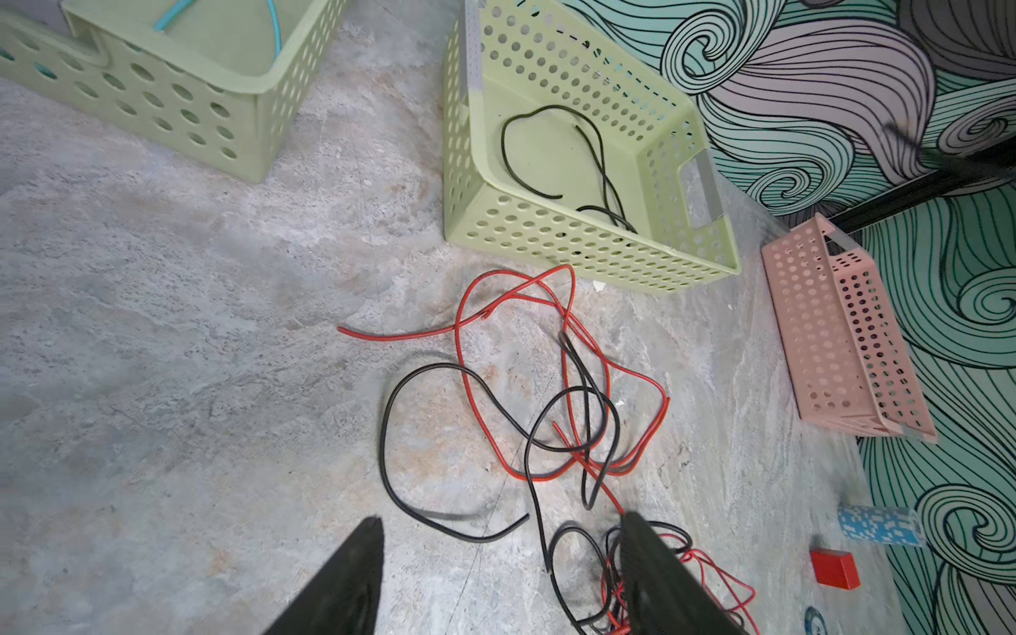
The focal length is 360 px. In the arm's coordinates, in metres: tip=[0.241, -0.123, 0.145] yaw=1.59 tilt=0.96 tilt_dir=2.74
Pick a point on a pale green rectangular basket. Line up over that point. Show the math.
Pale green rectangular basket: pixel (527, 56)
Going straight down, the gripper lands at: (381, 498)
Error right in the picture ≈ 0.087 m
Error up in the picture ≈ 0.366 m
Picture right, in the arm's axes = (cos(yaw), sin(yaw)) = (cos(1.59), sin(1.59)) = (-0.019, 1.000)
Picture up, in the arm's axes = (-sin(yaw), cos(yaw)) = (-1.000, -0.019)
Move = error right * picture right + error up * picture up = 0.087 * (-0.019, 1.000) + 0.366 * (-1.000, -0.019) = (-0.368, 0.080) m
Target = tip + move = (0.241, -0.123) + (-0.368, 0.080) = (-0.127, -0.043) m
Distance to move = sqrt((-0.368)^2 + 0.080^2) = 0.377 m
Already lined up (within 0.02 m)? 0.377 >= 0.02, so no
